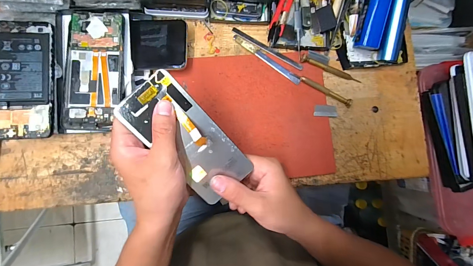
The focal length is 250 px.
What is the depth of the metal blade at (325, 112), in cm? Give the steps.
Edge pixels: (313, 112), (338, 114)
Actual span across the view ≈ 4.0 cm
Span in the image = sqrt((338 - 313)^2 + (114 - 112)^2) = 25 px
Distance from the camera = focal length * actual span / span in the image = 250 * 4.0 / 25 = 40.0 cm
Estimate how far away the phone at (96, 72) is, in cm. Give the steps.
Edge pixels: (93, 13), (91, 132)
Actual span across the view ≈ 16.7 cm
Span in the image = sqrt((93 - 91)^2 + (132 - 13)^2) = 119 px
Distance from the camera = focal length * actual span / span in the image = 250 * 16.7 / 119 = 35.1 cm
